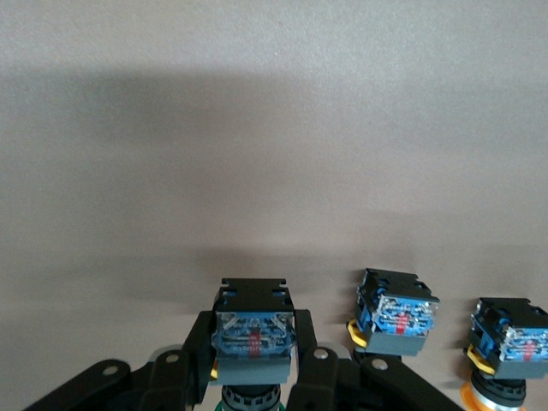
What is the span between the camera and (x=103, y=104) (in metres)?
0.155

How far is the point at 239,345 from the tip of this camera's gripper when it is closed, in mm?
31

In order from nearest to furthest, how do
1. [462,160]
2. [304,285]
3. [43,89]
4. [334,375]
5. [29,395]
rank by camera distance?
[334,375]
[43,89]
[462,160]
[304,285]
[29,395]

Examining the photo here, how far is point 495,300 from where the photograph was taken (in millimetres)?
205

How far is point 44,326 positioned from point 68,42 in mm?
163

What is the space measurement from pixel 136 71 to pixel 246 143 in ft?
0.194

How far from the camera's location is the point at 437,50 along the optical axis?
0.153 metres

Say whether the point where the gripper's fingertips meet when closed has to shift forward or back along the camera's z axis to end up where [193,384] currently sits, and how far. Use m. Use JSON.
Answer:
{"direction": "back", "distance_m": 0.047}

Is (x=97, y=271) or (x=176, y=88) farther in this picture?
(x=97, y=271)

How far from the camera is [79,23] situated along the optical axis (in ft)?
0.466

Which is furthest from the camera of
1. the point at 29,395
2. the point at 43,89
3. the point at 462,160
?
the point at 29,395

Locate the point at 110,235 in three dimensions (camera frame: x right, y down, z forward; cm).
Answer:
(-9.0, 1.6, 18.0)

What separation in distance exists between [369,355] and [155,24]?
203 millimetres

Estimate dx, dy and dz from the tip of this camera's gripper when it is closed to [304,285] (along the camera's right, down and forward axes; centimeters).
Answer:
(2.8, -1.3, 3.3)

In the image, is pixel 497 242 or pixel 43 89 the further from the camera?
pixel 497 242

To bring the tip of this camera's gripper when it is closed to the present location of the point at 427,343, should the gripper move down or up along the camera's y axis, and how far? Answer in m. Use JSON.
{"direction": "down", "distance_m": 0.031}

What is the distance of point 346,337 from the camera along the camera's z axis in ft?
0.700

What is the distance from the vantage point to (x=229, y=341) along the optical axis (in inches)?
5.22

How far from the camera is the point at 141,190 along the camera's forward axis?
0.561ft

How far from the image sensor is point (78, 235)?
0.586ft

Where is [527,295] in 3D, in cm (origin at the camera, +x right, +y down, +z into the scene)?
(16.0, 5.7, 20.8)

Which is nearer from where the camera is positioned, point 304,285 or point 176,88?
point 176,88

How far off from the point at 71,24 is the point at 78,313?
156 mm

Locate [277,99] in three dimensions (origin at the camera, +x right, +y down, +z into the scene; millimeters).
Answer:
(1, -51, 158)

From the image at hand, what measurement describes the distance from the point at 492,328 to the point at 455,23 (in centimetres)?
16.9

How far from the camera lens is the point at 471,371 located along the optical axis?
0.714ft

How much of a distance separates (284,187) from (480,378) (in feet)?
0.582
